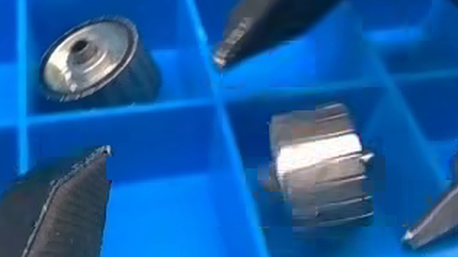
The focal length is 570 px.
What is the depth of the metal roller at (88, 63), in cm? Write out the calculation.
Real size ≈ 3.5 cm
Edges: (40, 69), (150, 56)
Size in the image = √((150 - 40)² + (69 - 56)²) = 111 px
Distance from the camera = focal length × real size / size in the image = 570 × 3.5 / 111 = 18.0 cm
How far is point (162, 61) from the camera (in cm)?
20.7
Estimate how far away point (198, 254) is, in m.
0.17
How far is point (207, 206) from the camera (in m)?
0.18
